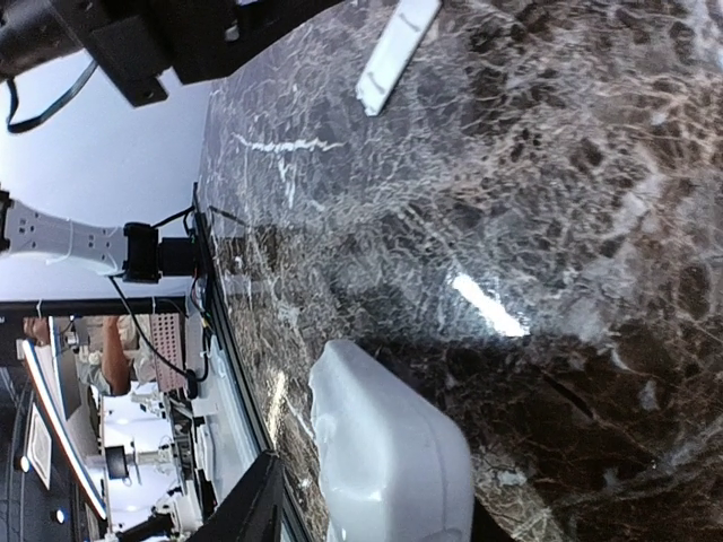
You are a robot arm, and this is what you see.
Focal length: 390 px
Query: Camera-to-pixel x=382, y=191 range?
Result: 15.3 cm
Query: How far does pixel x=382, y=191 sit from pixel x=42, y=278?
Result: 84.0 cm
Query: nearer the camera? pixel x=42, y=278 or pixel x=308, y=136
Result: pixel x=308, y=136
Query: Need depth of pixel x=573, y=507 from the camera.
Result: 7.6 cm
